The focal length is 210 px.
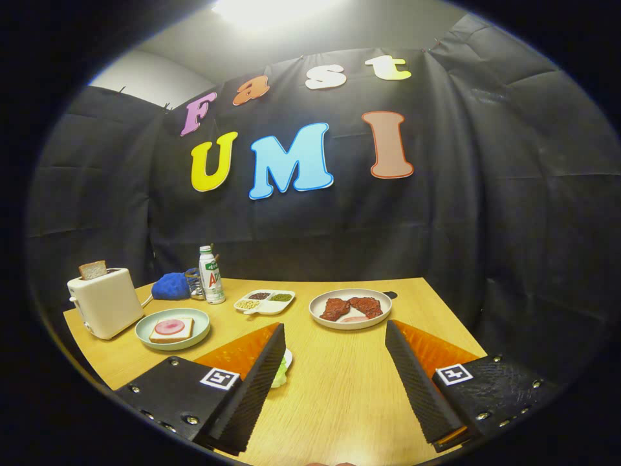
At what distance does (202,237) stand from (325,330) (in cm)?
78.6

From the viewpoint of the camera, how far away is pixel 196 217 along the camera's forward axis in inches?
36.64

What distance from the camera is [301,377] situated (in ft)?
0.822

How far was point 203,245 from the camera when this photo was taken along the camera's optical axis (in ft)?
3.029

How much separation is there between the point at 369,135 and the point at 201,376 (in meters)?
0.805

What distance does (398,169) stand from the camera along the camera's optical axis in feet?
2.105

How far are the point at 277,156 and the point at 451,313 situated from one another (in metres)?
0.813

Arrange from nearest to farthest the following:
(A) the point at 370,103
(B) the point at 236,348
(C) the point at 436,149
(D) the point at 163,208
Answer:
(B) the point at 236,348
(C) the point at 436,149
(A) the point at 370,103
(D) the point at 163,208

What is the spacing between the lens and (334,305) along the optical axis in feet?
1.573

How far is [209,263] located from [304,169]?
0.480 metres

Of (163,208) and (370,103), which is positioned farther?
(163,208)

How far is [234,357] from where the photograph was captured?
90 millimetres

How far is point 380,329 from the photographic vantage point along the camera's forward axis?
0.371m

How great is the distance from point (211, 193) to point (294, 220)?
455mm

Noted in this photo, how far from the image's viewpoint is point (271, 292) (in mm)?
643

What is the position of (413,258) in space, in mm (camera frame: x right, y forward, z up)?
(349, 656, -99)

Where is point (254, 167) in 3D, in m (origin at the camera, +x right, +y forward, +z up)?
(-0.235, 0.814, 0.308)

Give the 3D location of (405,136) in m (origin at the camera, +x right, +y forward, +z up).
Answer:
(0.325, 0.625, 0.399)

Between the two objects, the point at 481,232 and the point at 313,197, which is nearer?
the point at 481,232

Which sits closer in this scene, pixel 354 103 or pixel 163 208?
pixel 354 103

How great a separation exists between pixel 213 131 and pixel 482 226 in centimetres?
127.3

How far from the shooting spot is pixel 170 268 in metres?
1.030

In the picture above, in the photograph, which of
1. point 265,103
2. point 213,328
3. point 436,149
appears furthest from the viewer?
point 265,103
